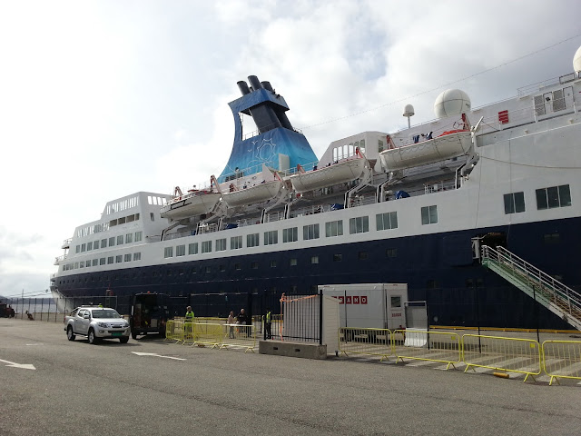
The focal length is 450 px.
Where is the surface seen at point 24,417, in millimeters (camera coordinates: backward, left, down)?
(-6477, 3816, 2864)

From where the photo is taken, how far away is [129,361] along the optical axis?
1309cm

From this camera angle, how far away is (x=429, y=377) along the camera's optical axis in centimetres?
1102

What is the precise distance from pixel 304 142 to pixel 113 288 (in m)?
25.9

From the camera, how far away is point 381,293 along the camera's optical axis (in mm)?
19281

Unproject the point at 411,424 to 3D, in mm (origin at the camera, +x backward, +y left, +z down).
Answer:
(-6441, -1732, 2952)

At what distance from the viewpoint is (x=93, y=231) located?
5541 cm

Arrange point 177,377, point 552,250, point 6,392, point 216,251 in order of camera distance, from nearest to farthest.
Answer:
point 6,392
point 177,377
point 552,250
point 216,251

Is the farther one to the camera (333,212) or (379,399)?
(333,212)

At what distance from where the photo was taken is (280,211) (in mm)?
37719

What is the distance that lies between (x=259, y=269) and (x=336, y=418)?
89.9 ft

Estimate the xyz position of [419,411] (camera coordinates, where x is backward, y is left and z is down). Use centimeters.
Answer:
(-732, -210, 313)

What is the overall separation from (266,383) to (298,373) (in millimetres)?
1771

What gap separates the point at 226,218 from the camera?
41031 millimetres

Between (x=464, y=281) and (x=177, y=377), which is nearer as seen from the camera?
(x=177, y=377)

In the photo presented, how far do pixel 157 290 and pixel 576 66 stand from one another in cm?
3709

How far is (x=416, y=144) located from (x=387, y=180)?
4021 millimetres

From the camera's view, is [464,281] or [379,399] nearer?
[379,399]

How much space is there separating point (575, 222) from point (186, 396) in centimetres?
1922

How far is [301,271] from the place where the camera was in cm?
3105

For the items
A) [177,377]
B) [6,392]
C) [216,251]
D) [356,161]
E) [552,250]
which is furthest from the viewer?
[216,251]

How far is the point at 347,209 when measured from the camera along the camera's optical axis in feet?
96.1

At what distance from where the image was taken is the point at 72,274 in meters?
57.2
